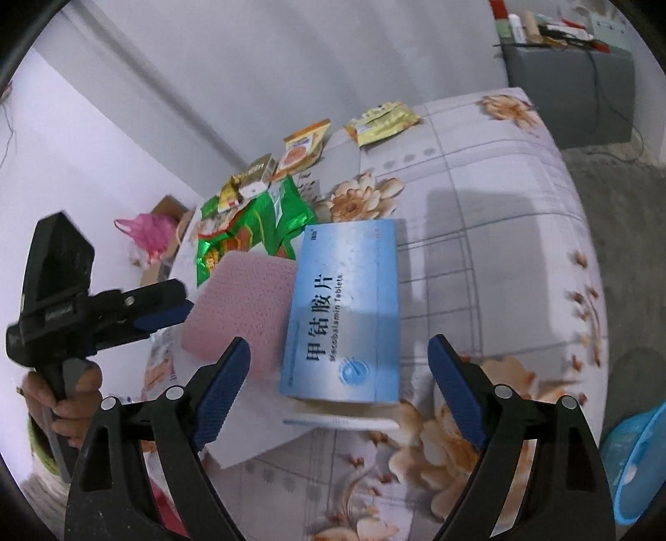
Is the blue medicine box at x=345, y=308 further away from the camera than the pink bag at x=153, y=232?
No
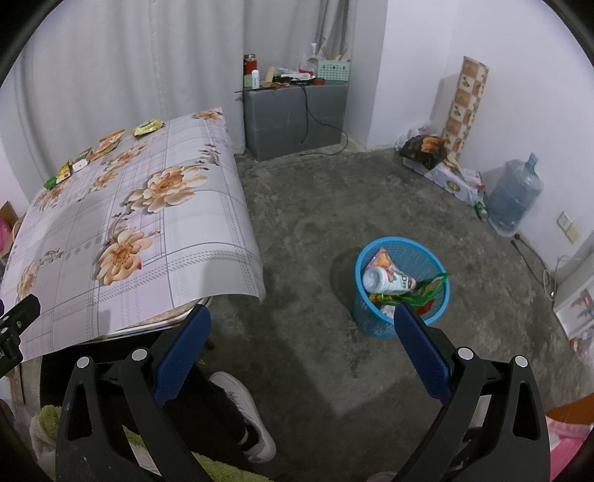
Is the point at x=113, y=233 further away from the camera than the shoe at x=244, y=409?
No
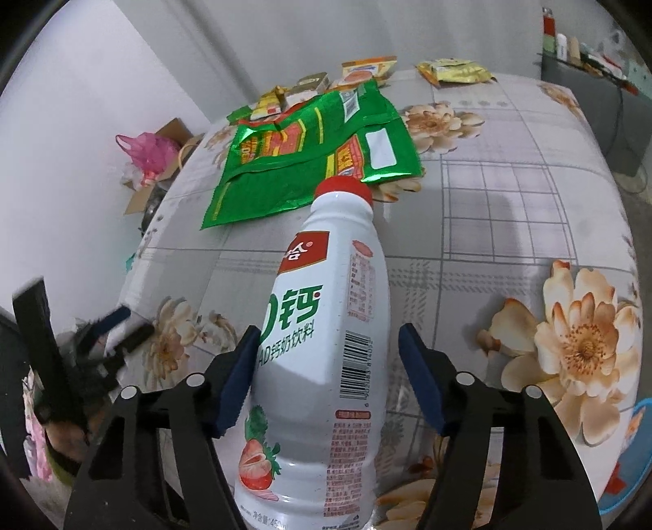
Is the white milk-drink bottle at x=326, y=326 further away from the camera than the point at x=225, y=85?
No
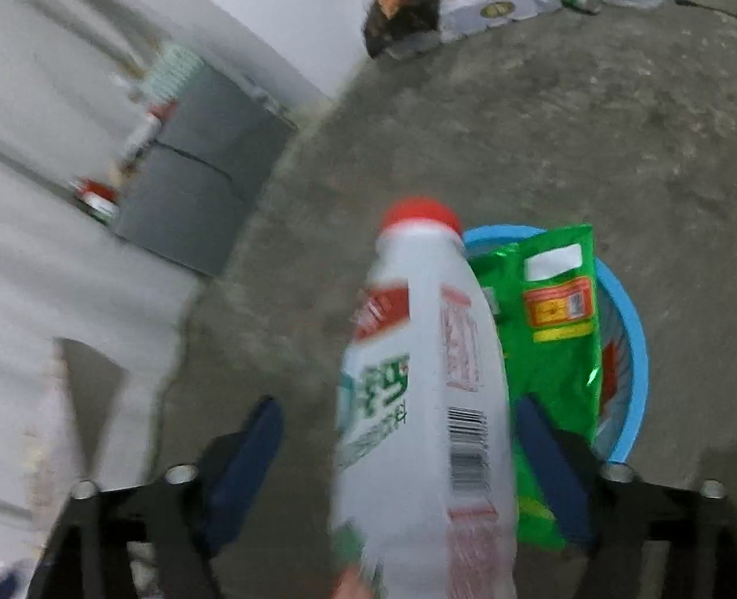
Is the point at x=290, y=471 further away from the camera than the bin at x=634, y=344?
Yes
